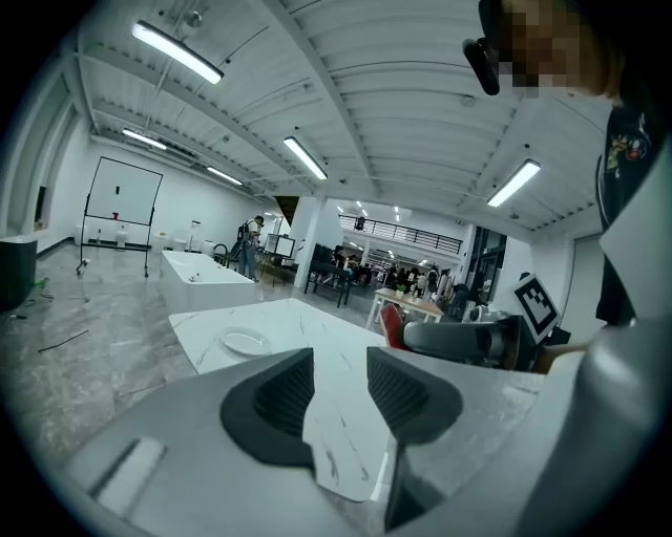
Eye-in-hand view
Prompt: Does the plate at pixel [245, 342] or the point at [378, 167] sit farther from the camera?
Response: the point at [378, 167]

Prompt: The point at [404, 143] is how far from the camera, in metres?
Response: ~1.822 metres

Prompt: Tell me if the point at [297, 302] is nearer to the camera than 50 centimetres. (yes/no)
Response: no

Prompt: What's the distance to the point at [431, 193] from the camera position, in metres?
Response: ~2.924 metres

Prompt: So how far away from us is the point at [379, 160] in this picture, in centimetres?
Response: ~243.2 centimetres

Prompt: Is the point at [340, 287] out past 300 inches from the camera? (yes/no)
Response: no

